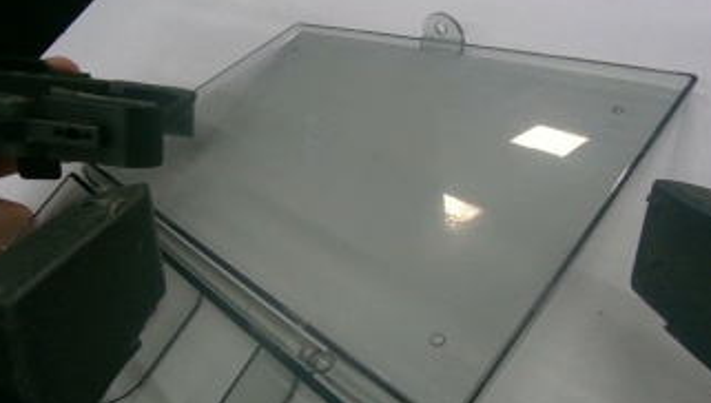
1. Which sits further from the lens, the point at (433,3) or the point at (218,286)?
point at (433,3)
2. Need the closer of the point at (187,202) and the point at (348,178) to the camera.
point at (348,178)
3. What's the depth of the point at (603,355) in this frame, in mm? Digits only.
117
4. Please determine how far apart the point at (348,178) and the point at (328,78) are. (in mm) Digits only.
62
